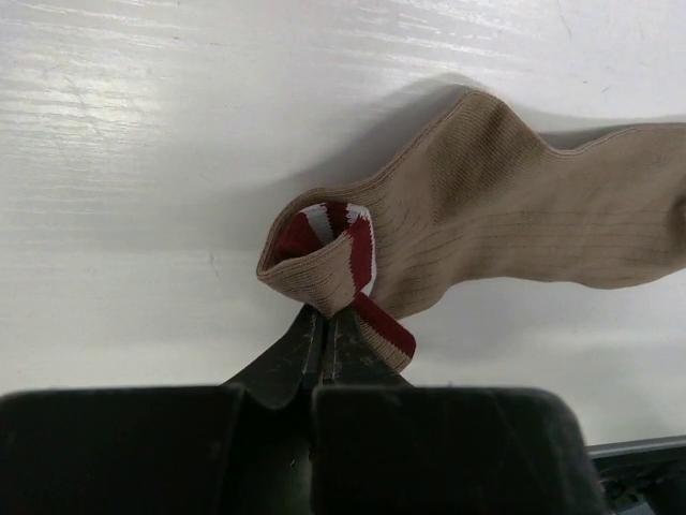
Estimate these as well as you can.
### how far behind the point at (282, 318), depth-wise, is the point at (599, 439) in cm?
16.3

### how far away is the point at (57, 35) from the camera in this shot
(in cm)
10.8

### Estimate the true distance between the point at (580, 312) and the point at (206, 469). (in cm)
24.4

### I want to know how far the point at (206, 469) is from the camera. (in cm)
3.1

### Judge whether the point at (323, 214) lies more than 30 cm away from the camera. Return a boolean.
False

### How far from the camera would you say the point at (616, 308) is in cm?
23.5

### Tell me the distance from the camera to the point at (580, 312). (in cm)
23.1

